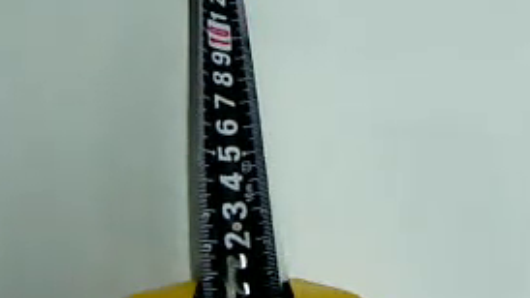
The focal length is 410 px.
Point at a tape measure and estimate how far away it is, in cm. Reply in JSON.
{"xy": [238, 275], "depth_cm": 11.6}
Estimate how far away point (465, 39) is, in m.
0.188
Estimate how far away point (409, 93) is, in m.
0.169
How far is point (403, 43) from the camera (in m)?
0.182
